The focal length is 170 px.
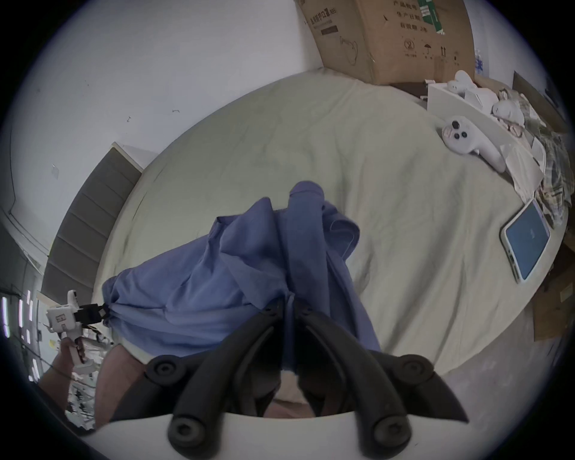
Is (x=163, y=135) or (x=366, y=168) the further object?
(x=163, y=135)

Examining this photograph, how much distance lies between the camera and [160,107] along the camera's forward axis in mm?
697

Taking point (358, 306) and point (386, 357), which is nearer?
point (386, 357)

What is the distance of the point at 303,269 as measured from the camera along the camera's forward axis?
12.0cm

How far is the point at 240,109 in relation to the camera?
57.3 centimetres

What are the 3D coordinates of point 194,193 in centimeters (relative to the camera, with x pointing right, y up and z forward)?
(-20.3, 8.1, 33.0)

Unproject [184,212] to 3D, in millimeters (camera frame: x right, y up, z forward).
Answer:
(-212, 37, 309)

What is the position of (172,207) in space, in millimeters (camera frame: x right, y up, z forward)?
(-279, 56, 348)

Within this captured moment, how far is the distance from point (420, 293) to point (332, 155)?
0.22 m

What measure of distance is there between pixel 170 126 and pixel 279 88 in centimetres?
80.5

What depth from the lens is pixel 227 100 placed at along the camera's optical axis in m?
0.79

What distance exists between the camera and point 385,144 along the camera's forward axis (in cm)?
21.3

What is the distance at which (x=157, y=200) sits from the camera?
42.8 centimetres

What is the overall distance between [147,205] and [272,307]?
610mm

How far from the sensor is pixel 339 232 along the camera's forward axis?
5.94 inches

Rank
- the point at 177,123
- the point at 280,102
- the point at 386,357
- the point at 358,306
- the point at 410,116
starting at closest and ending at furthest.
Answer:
the point at 386,357, the point at 358,306, the point at 410,116, the point at 280,102, the point at 177,123

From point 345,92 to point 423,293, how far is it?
1.639 ft

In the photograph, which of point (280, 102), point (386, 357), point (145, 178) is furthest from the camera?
point (145, 178)

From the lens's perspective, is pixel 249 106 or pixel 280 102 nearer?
pixel 280 102

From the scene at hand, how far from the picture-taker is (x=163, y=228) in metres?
0.32

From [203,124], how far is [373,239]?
976 mm

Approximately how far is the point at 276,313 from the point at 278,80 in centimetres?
110.6

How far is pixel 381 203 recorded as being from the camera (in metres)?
0.17
